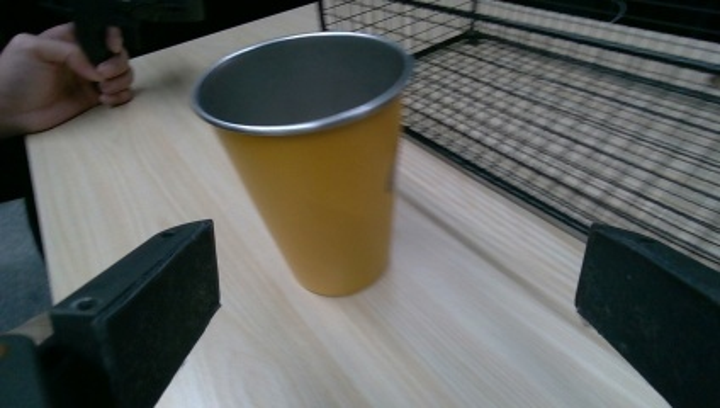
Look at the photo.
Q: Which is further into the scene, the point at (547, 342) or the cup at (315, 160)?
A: The point at (547, 342)
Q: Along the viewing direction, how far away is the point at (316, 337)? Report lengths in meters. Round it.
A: ~0.18 m
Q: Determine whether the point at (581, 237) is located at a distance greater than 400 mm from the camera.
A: Nope
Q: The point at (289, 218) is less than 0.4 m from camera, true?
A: Yep
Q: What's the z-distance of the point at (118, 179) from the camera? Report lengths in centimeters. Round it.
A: ~29 cm
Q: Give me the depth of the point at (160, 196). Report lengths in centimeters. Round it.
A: ~27 cm
